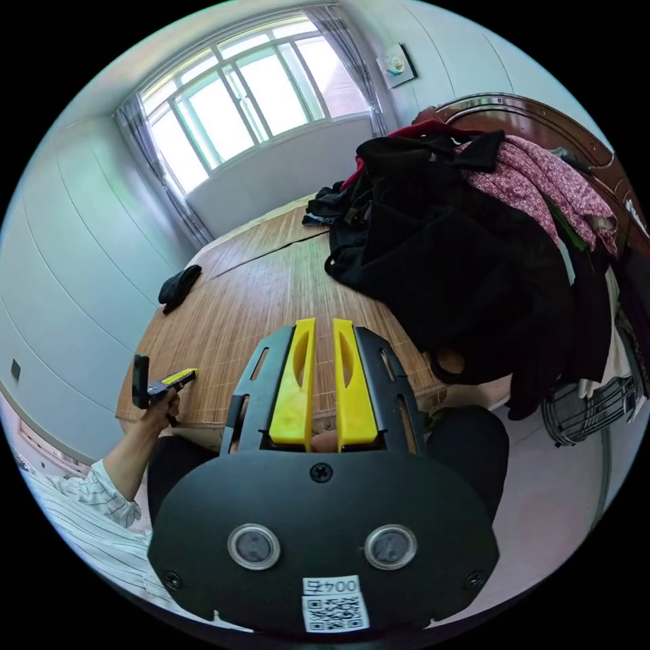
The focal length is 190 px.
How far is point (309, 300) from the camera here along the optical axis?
2.019 ft

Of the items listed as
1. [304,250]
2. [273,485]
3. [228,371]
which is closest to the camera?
[273,485]

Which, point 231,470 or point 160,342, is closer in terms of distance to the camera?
point 231,470

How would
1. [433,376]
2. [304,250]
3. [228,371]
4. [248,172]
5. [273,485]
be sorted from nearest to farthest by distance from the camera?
[273,485]
[433,376]
[228,371]
[304,250]
[248,172]

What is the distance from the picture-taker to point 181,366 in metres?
0.646

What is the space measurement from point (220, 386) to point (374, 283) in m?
0.520

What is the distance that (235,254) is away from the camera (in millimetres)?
1208

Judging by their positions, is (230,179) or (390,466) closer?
(390,466)

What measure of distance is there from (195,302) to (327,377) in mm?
1005

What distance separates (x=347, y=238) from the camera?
0.729m

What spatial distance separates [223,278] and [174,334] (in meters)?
0.431

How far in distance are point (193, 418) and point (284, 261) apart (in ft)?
2.437

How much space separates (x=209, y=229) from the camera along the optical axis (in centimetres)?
242.3

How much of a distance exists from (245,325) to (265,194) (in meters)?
2.390

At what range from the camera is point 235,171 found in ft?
6.121

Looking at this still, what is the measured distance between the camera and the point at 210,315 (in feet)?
2.614

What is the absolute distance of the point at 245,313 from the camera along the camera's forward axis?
69.8 cm

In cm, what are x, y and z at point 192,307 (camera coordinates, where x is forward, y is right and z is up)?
(94.8, -78.1, 12.3)

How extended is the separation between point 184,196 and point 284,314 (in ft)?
10.469

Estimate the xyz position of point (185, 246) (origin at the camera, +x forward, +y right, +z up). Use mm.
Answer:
(2303, -2188, 1283)

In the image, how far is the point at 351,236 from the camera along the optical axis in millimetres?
728

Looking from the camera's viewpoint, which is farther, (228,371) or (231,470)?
(228,371)

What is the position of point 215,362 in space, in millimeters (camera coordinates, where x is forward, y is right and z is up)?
(587, -382, -117)
